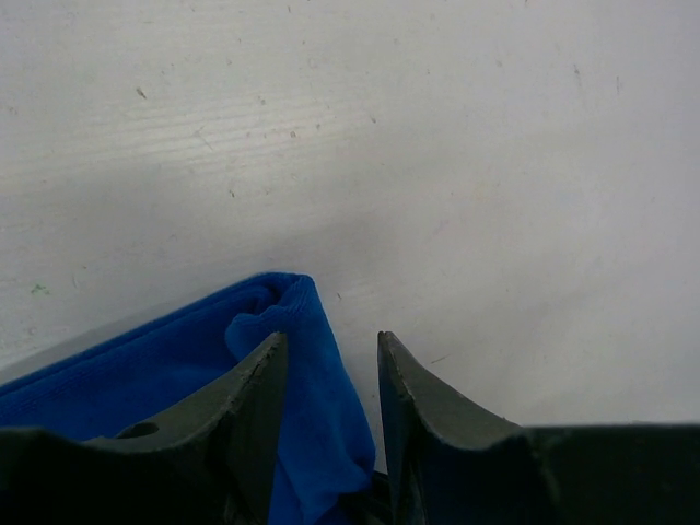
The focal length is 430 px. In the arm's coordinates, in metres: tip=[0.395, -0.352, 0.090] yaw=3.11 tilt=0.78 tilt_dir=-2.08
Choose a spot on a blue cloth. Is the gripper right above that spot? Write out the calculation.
Blue cloth: at (125, 380)
Spot straight below the gripper: (305, 314)
Gap right in the image ≈ -0.070 m
Gap up in the image ≈ -0.028 m
Image right, in the arm's axes = (cos(yaw), sin(yaw)) = (cos(3.11), sin(3.11)) = (-1.000, 0.032)
Image up, in the arm's axes = (-sin(yaw), cos(yaw)) = (-0.032, -1.000)
Move = gap right * image right + gap up * image up = -0.070 * (-1.000, 0.032) + (-0.028) * (-0.032, -1.000) = (0.071, 0.026) m
Target = tip + move = (0.395, -0.352) + (0.071, 0.026) = (0.466, -0.326) m
Distance to move = sqrt(0.071^2 + 0.026^2) = 0.076 m
Lined up (within 0.02 m)? 0.076 >= 0.02, so no
